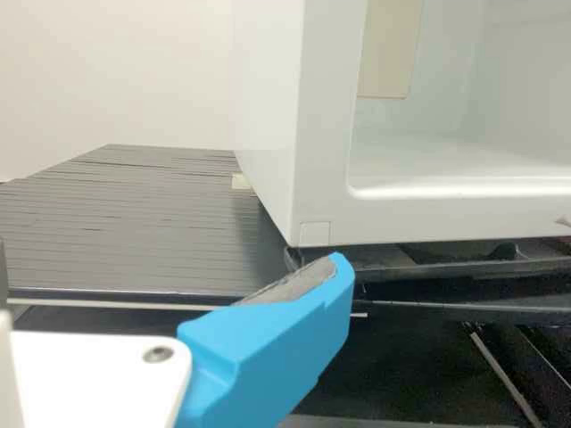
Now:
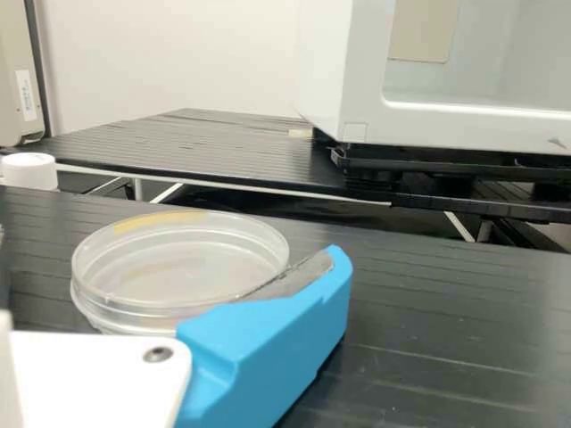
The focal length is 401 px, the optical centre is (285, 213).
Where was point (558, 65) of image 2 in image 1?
[530, 108]
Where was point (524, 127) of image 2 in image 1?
[524, 209]
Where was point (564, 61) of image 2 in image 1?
[537, 105]
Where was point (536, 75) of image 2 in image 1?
[504, 118]
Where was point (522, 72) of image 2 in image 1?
[486, 114]
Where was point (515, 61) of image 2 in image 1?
[476, 101]
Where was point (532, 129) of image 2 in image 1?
[533, 211]
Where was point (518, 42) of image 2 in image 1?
[479, 80]
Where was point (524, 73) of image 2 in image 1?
[488, 115]
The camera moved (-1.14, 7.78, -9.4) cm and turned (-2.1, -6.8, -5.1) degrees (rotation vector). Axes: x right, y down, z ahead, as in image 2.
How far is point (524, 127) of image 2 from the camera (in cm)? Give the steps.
Match in image 1: (524, 209)
Lens distortion: small
Corrected for the turn = (524, 209) rotated by (2.1, 6.8, 5.1) degrees = (594, 219)
Shift in y = 219 - 127 = 92 px
Pixels from centre = 219 - 213 = 6 px
Depth = (focal length × move down - pixels from centre × move ahead) / shift = (401 × 7.78 - 6 × (-9.4)) / 92 = (3119.78 - (-56.4)) / 92 = 3176.18 / 92 = 34.5 cm
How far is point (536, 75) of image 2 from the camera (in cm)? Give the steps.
Match in image 1: (504, 118)
Lens distortion: small
Corrected for the turn = (504, 118) rotated by (2.1, 6.8, 5.1) degrees = (582, 118)
Shift in x = 582 - 536 = 46 px
Pixels from centre = 582 - 285 = 297 px
Depth = (focal length × move right - pixels from centre × move ahead) / shift = (401 × (-1.14) - 297 × (-9.4)) / 46 = (-457.14 - (-2791.8)) / 46 = 2334.66 / 46 = 50.8 cm
